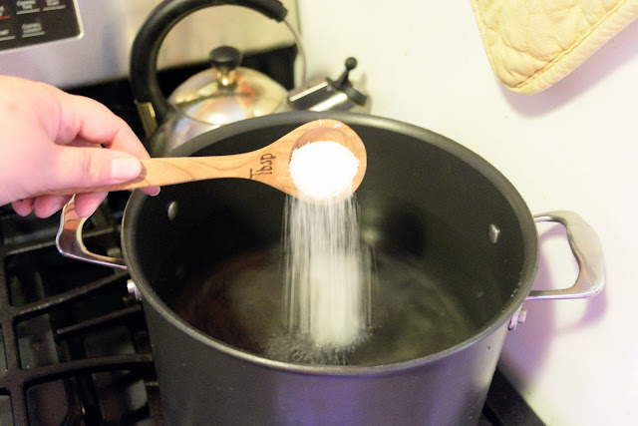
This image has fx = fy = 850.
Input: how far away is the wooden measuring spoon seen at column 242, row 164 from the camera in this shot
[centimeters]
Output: Approx. 48.6 cm.
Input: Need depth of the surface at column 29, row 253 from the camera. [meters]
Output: Approx. 0.570 m.
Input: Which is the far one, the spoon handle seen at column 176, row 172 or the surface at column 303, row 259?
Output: The surface at column 303, row 259.
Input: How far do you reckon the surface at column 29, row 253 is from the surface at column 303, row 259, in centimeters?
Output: Approx. 18.5 cm.
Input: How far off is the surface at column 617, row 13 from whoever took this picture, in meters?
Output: Approx. 0.403 m.
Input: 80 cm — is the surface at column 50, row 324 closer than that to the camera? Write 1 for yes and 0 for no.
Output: 1
